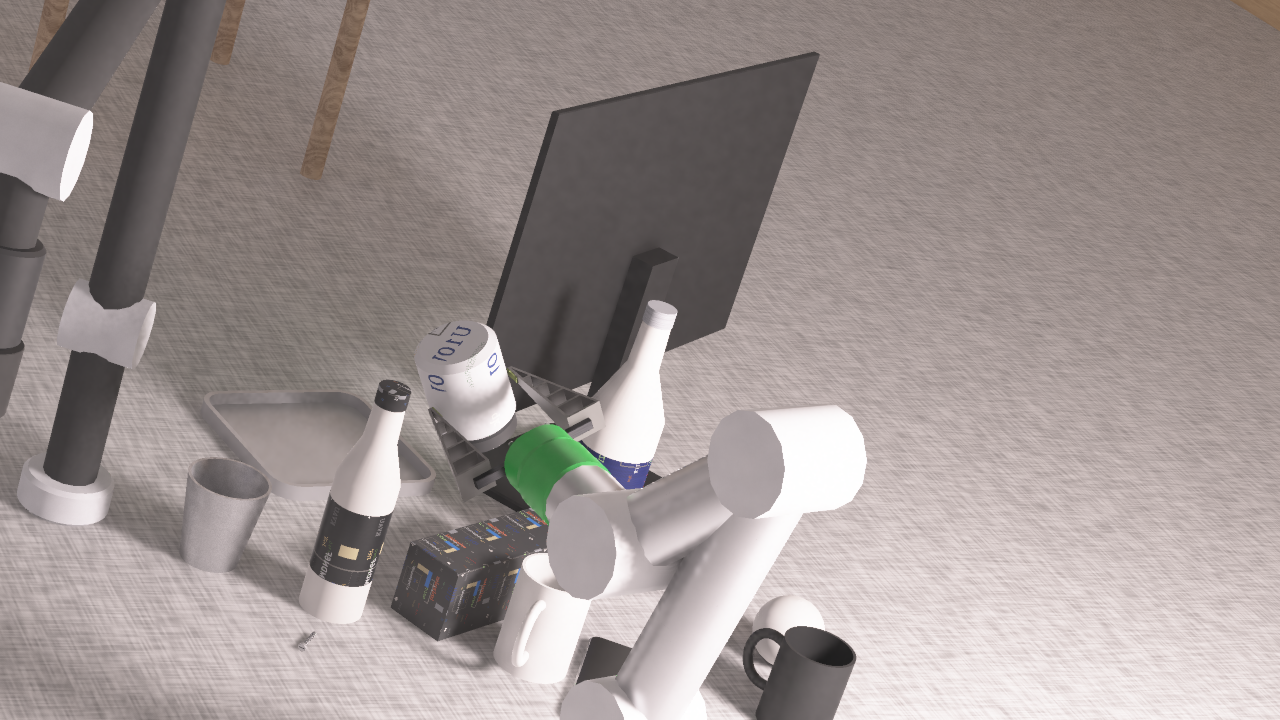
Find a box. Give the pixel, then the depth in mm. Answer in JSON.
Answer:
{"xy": [467, 573], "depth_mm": 2480}

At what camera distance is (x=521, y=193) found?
365.5 cm

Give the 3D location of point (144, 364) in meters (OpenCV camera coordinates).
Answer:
(-0.521, 0.005, 2.835)

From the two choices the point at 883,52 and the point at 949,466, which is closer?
the point at 949,466

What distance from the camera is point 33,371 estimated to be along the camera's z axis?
274.4 cm

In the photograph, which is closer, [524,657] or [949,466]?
[524,657]

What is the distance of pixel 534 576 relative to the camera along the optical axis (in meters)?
2.510

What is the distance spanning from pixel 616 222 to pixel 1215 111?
284.8 cm

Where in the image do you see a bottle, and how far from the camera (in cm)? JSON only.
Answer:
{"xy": [357, 514], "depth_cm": 242.6}

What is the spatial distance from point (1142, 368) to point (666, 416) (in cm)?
93.8

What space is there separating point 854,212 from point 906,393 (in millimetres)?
653

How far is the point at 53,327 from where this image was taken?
9.347 feet

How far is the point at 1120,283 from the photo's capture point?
13.441 ft

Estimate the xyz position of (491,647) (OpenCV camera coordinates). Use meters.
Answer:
(-0.139, 0.268, 2.518)

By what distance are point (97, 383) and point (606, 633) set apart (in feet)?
1.790

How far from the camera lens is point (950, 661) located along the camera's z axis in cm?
277.9

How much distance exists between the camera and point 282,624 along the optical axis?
2441 mm

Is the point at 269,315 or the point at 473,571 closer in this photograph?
the point at 473,571

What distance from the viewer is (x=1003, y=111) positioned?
4.790m
